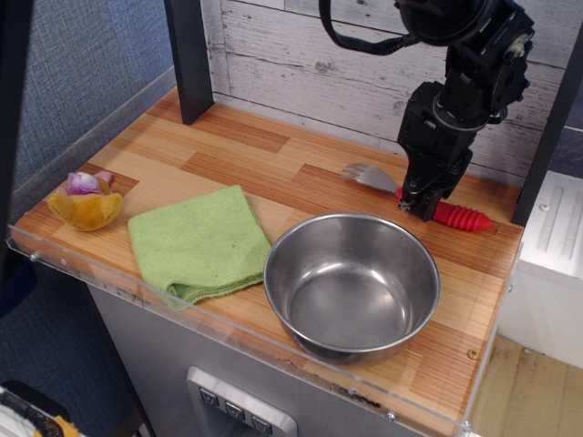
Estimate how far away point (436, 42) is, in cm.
28.1
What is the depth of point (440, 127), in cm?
39.6
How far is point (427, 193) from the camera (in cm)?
42.5
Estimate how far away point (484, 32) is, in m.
0.310
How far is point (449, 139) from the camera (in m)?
0.398
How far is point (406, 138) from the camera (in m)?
0.426
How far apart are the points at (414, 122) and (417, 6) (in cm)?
16.6
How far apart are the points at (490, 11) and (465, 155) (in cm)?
19.3
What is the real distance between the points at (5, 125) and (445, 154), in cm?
33.3
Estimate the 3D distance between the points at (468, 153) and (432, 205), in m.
0.055
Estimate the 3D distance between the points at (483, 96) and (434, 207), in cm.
10.6
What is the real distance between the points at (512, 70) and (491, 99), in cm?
2.3
